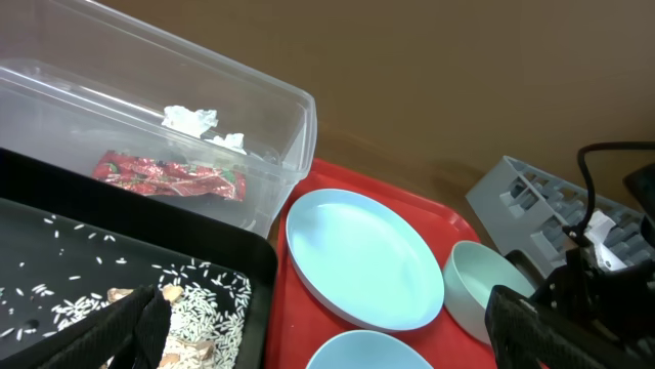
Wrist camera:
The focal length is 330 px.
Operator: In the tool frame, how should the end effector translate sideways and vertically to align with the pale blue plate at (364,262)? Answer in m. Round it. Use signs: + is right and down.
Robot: +0.04, +0.16
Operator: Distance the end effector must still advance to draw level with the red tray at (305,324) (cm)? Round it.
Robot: 13
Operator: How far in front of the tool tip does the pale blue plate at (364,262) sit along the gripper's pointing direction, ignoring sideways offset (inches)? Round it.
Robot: 9
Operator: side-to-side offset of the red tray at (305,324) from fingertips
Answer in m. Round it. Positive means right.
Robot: -0.02
